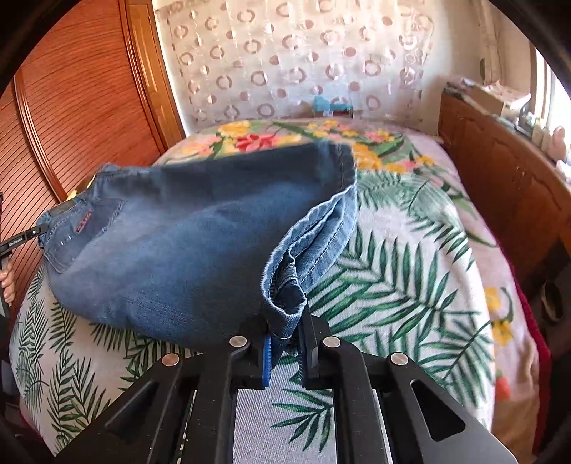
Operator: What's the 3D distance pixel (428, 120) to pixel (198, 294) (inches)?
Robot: 79.2 inches
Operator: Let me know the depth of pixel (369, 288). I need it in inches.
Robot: 5.5 inches
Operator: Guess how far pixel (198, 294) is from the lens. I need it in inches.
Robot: 5.7 inches
